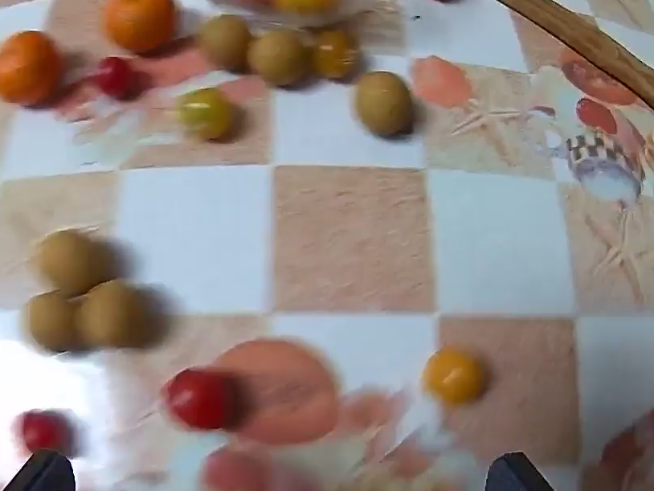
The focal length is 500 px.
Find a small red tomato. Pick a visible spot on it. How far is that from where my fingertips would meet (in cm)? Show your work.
Where the fingertips would meet: at (275, 439), depth ≈ 13.1 cm
Small red tomato: at (198, 394), depth ≈ 15.3 cm
Ahead = object depth - fingertip depth = 15.3 - 13.1 = 2.2 cm
Right of the fingertips ≈ -2.4 cm
Down from the fingertips ≈ -0.8 cm
Total distance = √(ahead² + right² + down²) = √(2.2² + (-2.4)² + (-0.8)²) = 3.4 cm
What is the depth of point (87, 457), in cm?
15.1
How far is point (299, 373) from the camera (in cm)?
16.2
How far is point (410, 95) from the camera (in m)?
0.19
